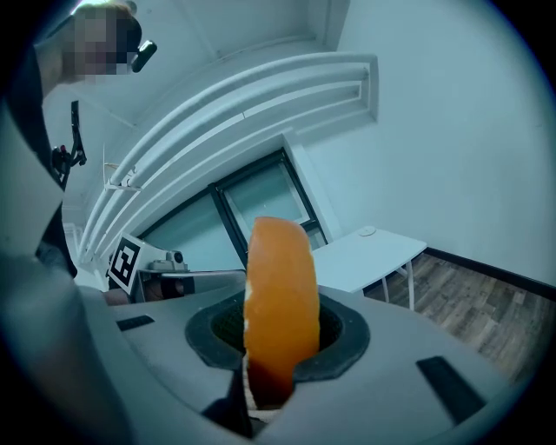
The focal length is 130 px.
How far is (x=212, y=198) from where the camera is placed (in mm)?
1463

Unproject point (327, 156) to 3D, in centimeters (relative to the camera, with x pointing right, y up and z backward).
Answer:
(43.8, 57.9, -106.7)

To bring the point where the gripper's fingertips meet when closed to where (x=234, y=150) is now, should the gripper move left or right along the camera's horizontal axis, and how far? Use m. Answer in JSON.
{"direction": "left", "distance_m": 0.400}

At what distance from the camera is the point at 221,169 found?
3.889 ft

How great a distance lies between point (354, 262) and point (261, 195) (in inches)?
43.94

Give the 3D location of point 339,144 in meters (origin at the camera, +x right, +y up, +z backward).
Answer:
(0.554, 0.700, -1.048)

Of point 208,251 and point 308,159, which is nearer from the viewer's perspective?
point 308,159

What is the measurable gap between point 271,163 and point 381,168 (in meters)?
1.126

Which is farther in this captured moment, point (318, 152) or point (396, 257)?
point (318, 152)

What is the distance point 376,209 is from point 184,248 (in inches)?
91.56

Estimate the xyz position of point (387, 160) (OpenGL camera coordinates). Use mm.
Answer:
(1082, 599, -1014)

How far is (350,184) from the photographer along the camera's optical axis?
3.518ft

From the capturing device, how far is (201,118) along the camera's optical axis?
2.460 feet

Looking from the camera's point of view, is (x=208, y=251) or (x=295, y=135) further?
(x=208, y=251)

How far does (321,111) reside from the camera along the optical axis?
102.9 centimetres

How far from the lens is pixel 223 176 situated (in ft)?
4.419

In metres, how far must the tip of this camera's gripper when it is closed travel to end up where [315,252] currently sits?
0.946

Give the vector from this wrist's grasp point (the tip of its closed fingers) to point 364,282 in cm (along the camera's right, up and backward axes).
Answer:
(35.5, -20.1, -34.3)

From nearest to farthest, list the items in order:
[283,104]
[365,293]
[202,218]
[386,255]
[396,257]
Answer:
[396,257]
[386,255]
[283,104]
[365,293]
[202,218]

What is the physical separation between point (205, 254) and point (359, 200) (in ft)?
6.062

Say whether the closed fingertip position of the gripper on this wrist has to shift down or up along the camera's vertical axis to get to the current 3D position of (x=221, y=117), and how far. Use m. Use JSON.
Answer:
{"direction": "up", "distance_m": 0.826}

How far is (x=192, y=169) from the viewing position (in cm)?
114.2

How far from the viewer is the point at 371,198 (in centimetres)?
106.4

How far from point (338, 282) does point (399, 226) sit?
110.2cm

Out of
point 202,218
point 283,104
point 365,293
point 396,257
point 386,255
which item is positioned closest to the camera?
point 396,257

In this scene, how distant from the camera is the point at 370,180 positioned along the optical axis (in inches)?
41.39

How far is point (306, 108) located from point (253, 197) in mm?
1082
